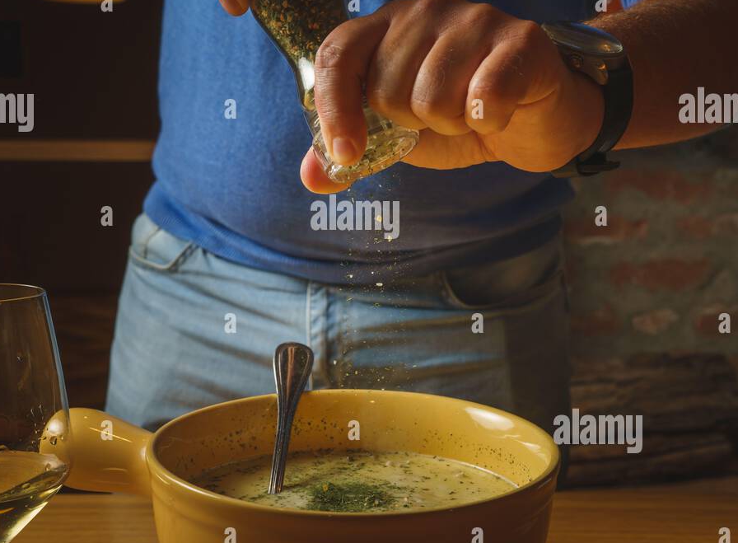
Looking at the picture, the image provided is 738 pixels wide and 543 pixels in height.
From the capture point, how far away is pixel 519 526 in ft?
1.68

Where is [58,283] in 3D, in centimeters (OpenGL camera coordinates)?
(-178, -7, -553)

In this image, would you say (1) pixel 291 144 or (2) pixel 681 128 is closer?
(2) pixel 681 128

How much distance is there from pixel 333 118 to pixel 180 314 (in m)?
0.56

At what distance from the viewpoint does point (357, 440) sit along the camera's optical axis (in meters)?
0.73

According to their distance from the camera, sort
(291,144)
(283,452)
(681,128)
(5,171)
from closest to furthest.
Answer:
(283,452) → (681,128) → (291,144) → (5,171)

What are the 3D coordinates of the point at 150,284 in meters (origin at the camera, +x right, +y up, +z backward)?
(-0.25, -0.02, -1.12)

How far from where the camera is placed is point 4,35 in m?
5.51

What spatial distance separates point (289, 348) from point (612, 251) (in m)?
1.83

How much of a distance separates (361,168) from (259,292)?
1.37ft

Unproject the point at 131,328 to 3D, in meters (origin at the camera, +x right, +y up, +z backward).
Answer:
(-0.28, -0.07, -1.15)

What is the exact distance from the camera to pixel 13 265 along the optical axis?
16.0ft

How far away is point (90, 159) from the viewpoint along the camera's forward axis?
3.24 meters

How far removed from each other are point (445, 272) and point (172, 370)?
0.33 m

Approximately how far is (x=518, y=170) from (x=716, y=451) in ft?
4.84

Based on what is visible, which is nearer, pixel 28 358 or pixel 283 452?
pixel 28 358

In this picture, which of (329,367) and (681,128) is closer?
(681,128)

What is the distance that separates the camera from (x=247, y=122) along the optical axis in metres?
1.00

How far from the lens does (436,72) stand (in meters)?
0.57

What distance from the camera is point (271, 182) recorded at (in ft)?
3.25

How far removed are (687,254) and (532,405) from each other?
4.89 feet

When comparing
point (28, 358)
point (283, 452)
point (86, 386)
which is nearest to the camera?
point (28, 358)

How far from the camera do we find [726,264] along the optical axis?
2.46 meters
